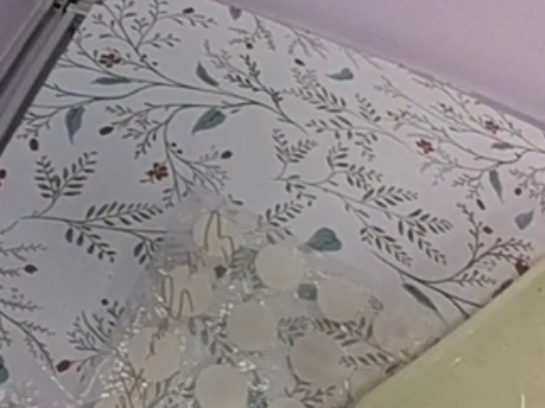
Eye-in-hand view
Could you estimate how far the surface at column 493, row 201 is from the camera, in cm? Approx. 45.8cm
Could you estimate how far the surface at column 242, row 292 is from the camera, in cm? Approx. 34.5cm
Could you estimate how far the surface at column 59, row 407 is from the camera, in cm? Approx. 27.5cm
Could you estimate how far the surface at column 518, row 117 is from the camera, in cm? Approx. 54.3cm
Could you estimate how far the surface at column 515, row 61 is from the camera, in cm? Approx. 50.8cm
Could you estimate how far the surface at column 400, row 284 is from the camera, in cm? Approx. 38.4cm
